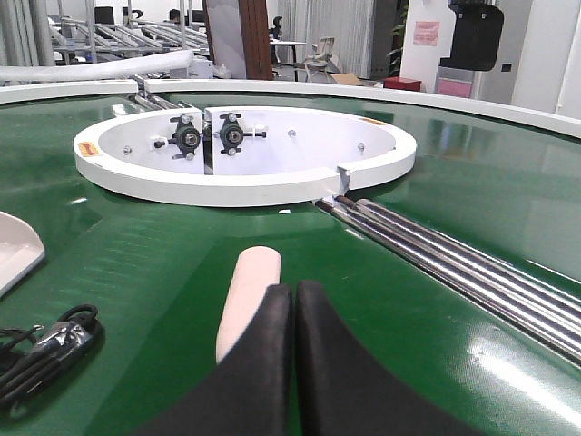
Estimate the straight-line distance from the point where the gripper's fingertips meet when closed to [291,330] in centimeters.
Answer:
0.7

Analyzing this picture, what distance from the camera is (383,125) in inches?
39.14

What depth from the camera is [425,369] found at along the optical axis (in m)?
0.351

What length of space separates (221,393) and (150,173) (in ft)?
1.979

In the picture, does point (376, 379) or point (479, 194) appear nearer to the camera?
point (376, 379)

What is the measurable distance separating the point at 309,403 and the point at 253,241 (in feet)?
1.468

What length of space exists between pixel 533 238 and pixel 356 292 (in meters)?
0.282

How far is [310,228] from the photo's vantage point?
58.0cm

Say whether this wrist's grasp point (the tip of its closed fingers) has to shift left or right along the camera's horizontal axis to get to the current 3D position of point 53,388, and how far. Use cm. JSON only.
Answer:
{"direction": "left", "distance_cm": 16.9}

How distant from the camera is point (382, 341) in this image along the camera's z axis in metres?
0.379

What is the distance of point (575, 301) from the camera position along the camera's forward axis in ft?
1.466

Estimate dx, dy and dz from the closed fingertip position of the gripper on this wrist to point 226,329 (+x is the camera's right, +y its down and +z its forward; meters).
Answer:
(-0.043, 0.055, 0.181)

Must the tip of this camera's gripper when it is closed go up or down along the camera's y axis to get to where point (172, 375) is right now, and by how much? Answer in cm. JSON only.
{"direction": "down", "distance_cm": 9.8}

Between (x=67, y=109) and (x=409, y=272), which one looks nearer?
(x=409, y=272)

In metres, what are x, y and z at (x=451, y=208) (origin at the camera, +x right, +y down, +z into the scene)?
(0.238, 0.008, 0.666)

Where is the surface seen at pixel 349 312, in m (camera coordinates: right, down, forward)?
(0.055, 0.101, 0.415)

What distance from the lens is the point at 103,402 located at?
0.311 m

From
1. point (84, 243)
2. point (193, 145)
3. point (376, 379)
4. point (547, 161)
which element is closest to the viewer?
point (376, 379)

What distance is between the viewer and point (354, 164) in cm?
70.7

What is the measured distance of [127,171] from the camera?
2.107 ft

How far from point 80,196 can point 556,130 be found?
1133mm

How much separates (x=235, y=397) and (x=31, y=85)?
1.499 meters

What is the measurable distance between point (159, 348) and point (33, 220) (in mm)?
319

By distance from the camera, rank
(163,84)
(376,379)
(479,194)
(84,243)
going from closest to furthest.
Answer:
(376,379) < (84,243) < (479,194) < (163,84)

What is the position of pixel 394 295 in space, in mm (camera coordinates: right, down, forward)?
(102, 91, 442)

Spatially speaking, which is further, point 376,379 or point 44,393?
point 44,393

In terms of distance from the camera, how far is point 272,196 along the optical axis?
0.623m
